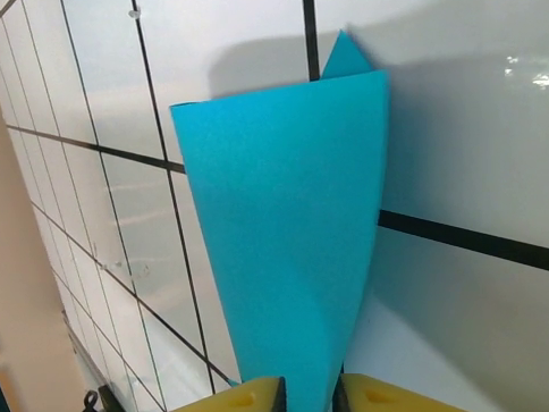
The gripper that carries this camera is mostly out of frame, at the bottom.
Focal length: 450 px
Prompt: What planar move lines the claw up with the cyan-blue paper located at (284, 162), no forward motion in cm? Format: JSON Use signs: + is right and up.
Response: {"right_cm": -0.6, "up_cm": 4.0}

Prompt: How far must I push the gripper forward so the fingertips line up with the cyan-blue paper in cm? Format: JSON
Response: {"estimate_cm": 3.5}

